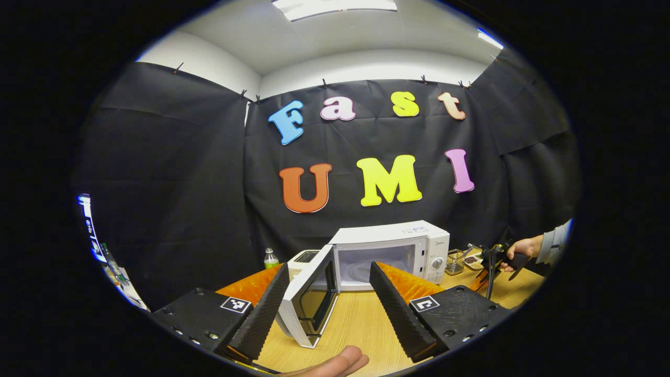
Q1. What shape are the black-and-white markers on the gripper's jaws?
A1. The markers are square.

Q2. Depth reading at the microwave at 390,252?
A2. About 21.7 in

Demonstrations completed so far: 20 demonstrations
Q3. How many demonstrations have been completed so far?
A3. So far, 20 demonstrations have been completed.

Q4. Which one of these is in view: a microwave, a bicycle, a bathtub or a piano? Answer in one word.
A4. Microwave

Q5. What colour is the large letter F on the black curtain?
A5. The letter F is blue.

